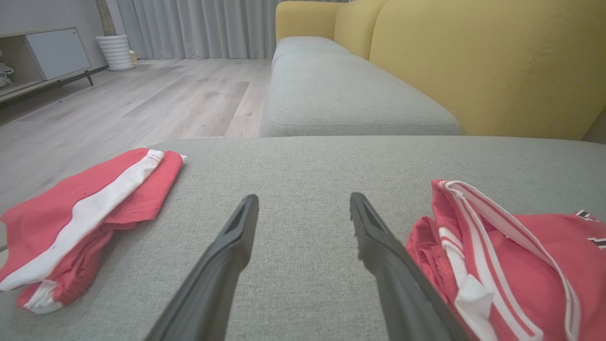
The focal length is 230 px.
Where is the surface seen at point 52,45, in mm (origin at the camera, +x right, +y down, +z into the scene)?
(-1939, -976, 1704)

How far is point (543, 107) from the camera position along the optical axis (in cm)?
54.2

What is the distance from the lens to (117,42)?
8.432 feet

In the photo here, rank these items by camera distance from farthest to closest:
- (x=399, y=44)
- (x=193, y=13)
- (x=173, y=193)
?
1. (x=193, y=13)
2. (x=399, y=44)
3. (x=173, y=193)

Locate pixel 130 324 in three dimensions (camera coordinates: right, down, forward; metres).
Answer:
(-0.132, 0.118, 0.166)

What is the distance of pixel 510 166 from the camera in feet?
1.119

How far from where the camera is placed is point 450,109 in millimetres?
739

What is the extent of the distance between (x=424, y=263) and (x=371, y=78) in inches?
32.05

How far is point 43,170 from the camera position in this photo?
0.973m

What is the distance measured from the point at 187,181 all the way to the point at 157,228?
0.283ft

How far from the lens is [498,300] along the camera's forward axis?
0.149 metres

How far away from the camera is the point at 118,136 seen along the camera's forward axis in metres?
1.265

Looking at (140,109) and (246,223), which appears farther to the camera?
(140,109)

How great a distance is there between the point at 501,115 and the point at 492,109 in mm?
26

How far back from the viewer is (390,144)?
0.410m

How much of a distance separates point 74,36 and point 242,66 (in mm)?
1583

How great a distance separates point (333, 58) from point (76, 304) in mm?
1327

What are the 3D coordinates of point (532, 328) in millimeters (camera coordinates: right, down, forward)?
(140, 96, 128)

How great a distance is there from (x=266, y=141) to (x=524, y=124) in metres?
0.646

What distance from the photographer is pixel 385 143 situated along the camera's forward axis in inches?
16.55

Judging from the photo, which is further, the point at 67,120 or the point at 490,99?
the point at 67,120

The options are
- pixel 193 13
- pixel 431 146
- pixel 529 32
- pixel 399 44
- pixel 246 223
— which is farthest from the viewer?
pixel 193 13

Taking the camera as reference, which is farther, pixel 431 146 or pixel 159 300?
pixel 431 146
